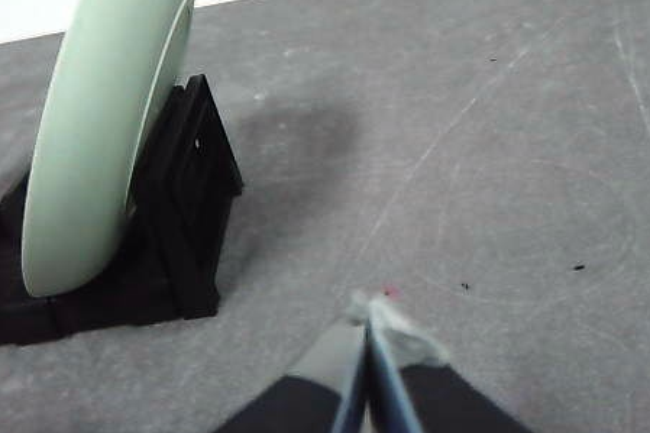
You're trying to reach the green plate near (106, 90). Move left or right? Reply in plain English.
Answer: The side of the gripper that the green plate near (106, 90) is on is the left.
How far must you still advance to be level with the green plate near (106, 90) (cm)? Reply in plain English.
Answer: The forward distance from the fingertips along the gripper's axis to the green plate near (106, 90) is 11.5 centimeters.
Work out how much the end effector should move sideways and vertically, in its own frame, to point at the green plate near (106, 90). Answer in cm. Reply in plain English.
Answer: The sideways and vertical offset from the gripper's axis to the green plate near (106, 90) is 9.3 centimeters left and 2.1 centimeters up.
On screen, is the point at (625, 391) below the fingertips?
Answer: Yes.
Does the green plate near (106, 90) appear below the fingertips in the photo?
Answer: No.
